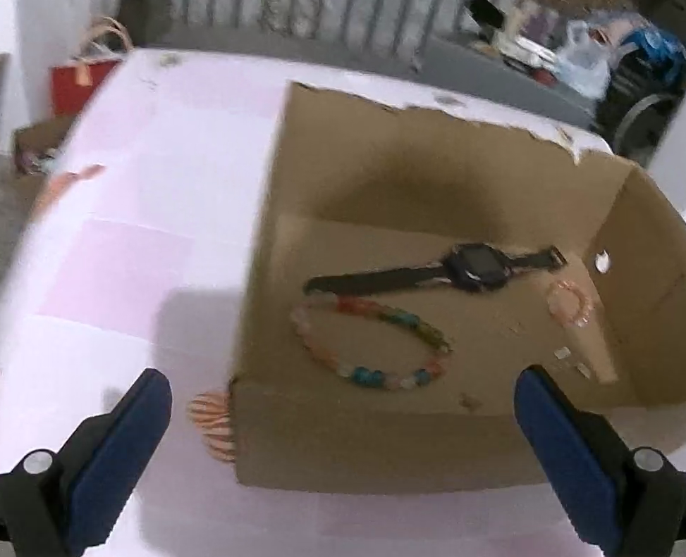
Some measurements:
Distance from point <411, 426> to point <409, 356> in metres? A rough figure will do. Number only. -> 0.13
Does point <388, 240> lie farther from the camera than point <366, 346>? Yes or no? -> Yes.
Say the depth of point <354, 88>. Report lengths in metres. A rough figure will do. Number only. -> 0.55
Compute the depth of point <409, 356> in camera coordinates. Report lengths in metres. A rough figure will do. Number only. -> 0.27
What is the distance between the camera and point <293, 160> in metres? A rough figure will do. Number only. -> 0.30
Point <331, 211> is less than 0.5 metres from camera, true? Yes or no? -> Yes.
